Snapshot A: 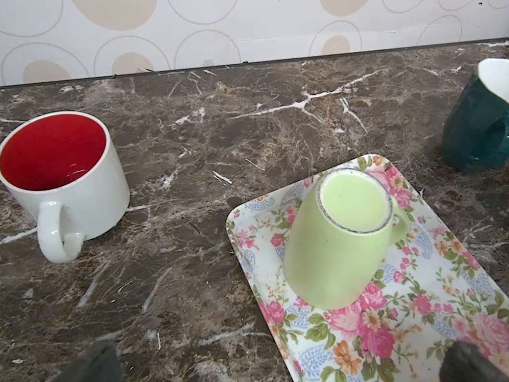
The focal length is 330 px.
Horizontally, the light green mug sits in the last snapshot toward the right.
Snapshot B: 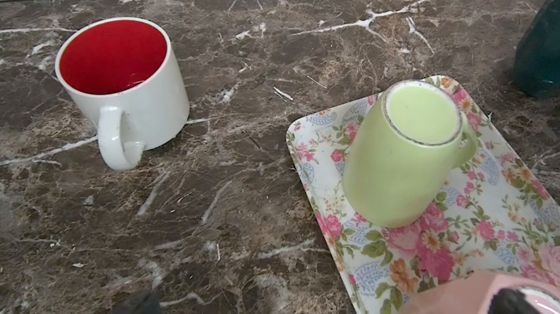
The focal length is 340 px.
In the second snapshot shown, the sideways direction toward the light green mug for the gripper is right.
